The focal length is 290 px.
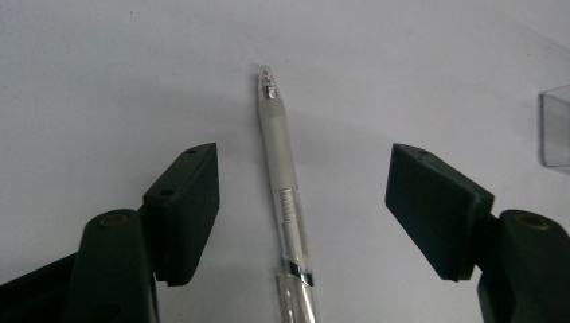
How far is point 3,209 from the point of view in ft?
0.316

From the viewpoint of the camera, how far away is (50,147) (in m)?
0.103

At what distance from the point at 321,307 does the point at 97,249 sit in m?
0.111

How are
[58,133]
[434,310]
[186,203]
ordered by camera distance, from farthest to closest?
[434,310], [58,133], [186,203]

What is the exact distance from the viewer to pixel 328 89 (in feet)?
0.498

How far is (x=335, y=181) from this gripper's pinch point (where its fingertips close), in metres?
0.038

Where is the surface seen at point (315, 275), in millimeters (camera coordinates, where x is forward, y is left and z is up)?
(139, -14, -54)

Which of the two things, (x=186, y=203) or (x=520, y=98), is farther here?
(x=520, y=98)

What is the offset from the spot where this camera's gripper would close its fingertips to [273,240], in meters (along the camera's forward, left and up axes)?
(0.019, 0.015, -0.028)

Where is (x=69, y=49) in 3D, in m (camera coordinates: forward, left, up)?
(0.108, 0.081, 0.042)

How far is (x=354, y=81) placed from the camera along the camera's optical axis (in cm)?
15.8

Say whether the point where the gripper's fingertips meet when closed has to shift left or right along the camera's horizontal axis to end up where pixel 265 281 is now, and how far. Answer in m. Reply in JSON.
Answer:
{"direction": "left", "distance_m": 0.018}

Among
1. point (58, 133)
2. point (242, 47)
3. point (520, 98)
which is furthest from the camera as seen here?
point (520, 98)

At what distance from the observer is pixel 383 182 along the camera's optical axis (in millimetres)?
160

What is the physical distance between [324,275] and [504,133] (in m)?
0.168

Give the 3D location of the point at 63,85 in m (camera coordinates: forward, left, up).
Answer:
(0.106, 0.081, 0.028)

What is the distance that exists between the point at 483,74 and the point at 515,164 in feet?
0.223

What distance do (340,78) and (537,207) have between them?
0.592 ft

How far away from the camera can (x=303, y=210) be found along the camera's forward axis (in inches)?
5.50

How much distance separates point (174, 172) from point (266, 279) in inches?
2.91

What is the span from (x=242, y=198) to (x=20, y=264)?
0.079 m

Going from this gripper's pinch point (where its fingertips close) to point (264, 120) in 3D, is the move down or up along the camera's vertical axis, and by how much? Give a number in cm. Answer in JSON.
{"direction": "up", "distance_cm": 2.6}

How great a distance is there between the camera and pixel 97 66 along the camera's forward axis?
11.1 cm

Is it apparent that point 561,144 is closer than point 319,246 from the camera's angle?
No

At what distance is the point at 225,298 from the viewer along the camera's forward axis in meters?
0.122

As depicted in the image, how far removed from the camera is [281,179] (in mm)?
128
